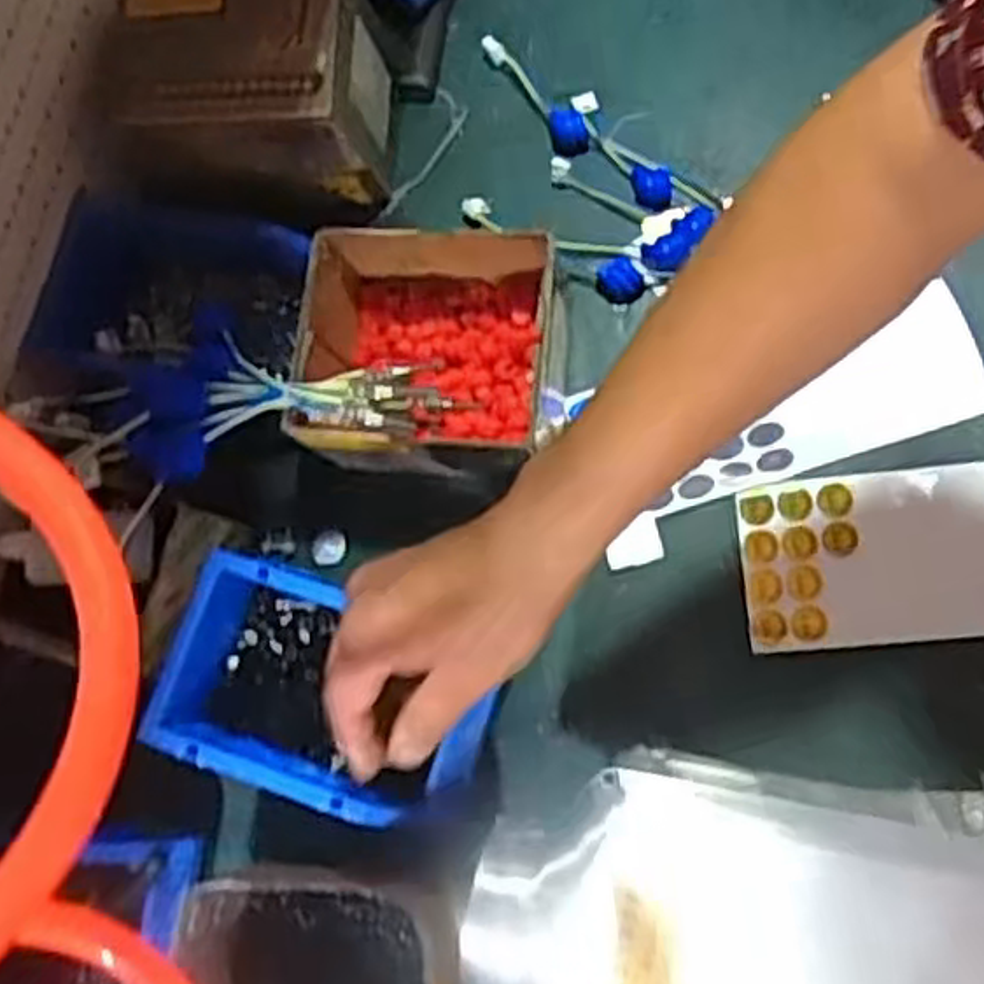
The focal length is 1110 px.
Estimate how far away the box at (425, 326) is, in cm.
69.0
